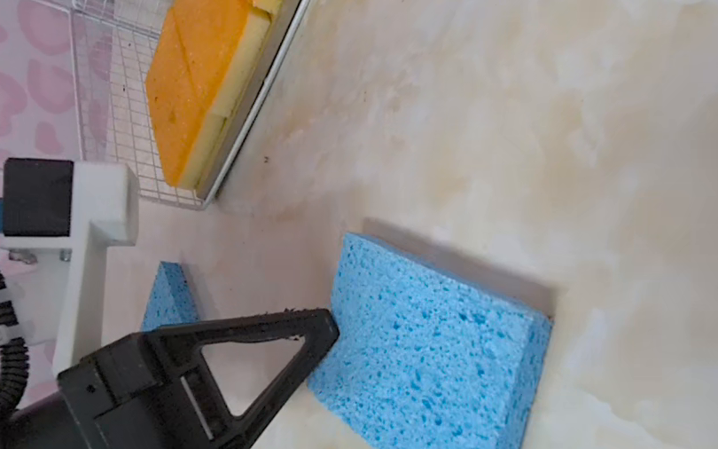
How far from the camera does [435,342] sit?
224 mm

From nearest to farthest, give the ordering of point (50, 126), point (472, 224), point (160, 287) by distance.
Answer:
point (472, 224), point (160, 287), point (50, 126)

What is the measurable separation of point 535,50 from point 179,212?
1.222 ft

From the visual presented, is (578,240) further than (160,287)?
No

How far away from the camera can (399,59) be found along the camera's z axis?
0.290m

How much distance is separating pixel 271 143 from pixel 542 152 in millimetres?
219

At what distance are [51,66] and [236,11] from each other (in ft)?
1.795

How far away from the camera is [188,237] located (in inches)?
19.69

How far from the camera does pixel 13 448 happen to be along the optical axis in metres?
0.238

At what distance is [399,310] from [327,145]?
0.396 feet

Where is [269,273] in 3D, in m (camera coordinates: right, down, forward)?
(-0.053, 0.030, 0.376)

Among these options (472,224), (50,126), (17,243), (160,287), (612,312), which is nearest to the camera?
(612,312)

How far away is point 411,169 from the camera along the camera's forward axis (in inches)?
10.70

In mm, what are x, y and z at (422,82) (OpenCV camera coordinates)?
(31, -59, 273)

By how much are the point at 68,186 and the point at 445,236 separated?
155mm

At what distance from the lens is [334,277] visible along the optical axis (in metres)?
0.313

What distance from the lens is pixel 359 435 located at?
0.256m

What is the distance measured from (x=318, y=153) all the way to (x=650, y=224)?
20.6 cm

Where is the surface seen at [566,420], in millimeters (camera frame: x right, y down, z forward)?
(70, 61, 187)

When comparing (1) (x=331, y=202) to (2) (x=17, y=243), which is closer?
(2) (x=17, y=243)

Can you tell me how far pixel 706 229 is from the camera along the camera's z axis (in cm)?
15.8

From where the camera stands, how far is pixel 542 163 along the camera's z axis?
210mm
